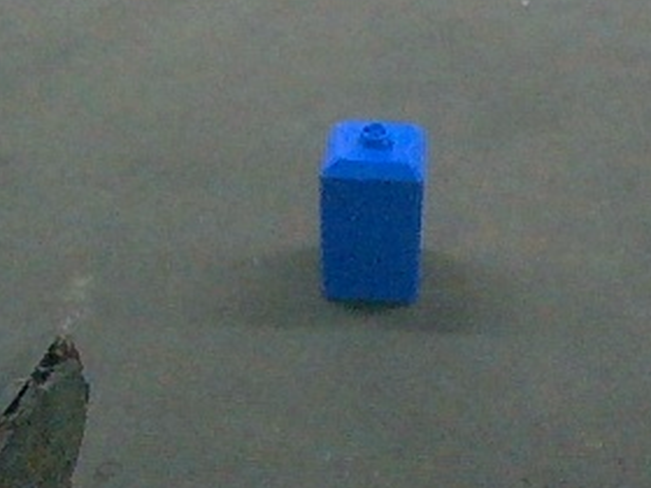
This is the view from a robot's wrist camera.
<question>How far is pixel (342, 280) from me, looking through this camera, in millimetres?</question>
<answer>431 mm.</answer>
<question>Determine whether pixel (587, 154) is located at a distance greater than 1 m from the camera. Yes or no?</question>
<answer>No.</answer>
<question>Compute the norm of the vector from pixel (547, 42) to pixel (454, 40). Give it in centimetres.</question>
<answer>7.2 cm.</answer>
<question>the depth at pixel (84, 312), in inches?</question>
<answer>17.1 in.</answer>
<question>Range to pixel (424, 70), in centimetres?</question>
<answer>65.4 cm.</answer>
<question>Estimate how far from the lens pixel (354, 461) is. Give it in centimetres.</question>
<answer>36.2 cm.</answer>
